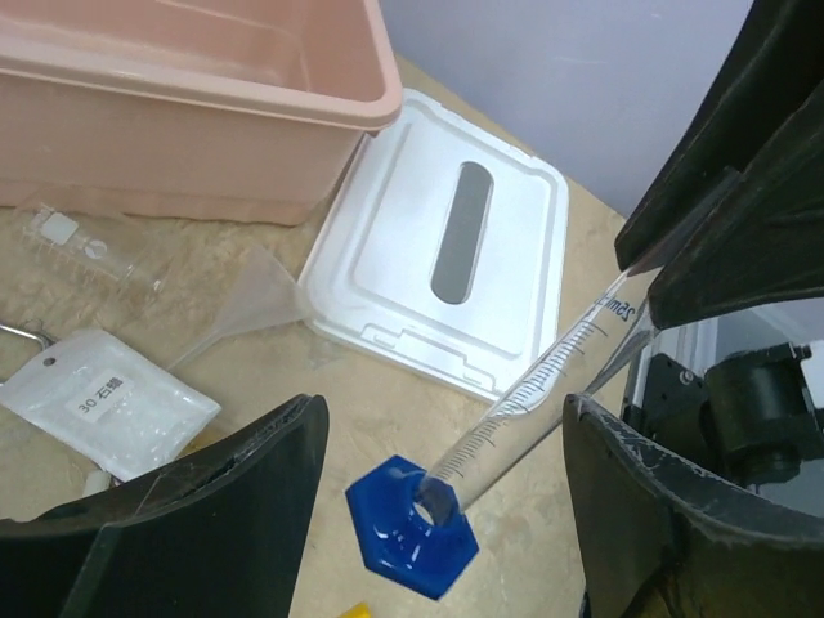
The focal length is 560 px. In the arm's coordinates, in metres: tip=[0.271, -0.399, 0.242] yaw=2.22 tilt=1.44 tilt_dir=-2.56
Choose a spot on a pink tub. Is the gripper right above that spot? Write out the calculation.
Pink tub: pixel (200, 103)
Where the gripper would land: (362, 484)
Offset right in the picture ≈ -0.100 m
Offset up in the picture ≈ 0.175 m
Picture right, in the arm's axes = (cos(yaw), sin(yaw)) = (cos(2.22), sin(2.22)) = (-0.605, 0.797)
Picture up, in the arm's axes = (-sin(yaw), cos(yaw)) = (-0.797, -0.605)
Move = offset right * picture right + offset up * picture up = -0.100 * (-0.605, 0.797) + 0.175 * (-0.797, -0.605) = (-0.079, -0.186) m
New position = tip + move = (0.271, -0.399) + (-0.079, -0.186) = (0.192, -0.585) m
Distance to move = sqrt((-0.079)^2 + (-0.186)^2) = 0.202 m
Lined up (within 0.02 m)? 0.202 >= 0.02, so no
